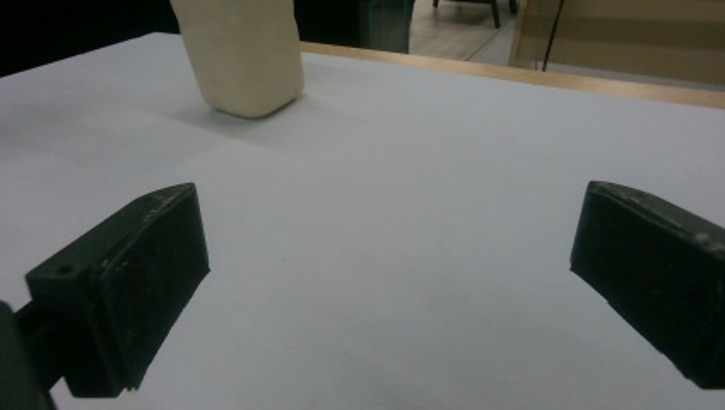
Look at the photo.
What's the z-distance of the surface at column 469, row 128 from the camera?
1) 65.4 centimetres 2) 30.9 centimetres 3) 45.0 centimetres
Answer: 2)
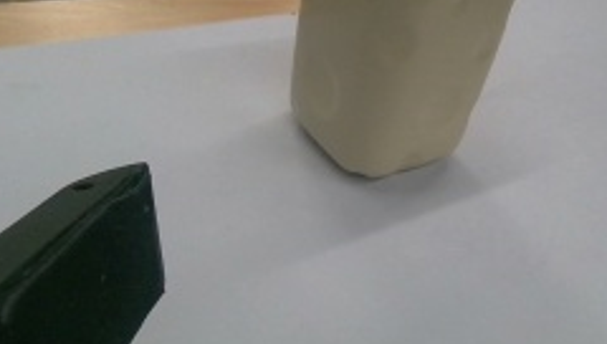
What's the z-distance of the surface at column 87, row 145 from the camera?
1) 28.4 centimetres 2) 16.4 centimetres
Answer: 1)
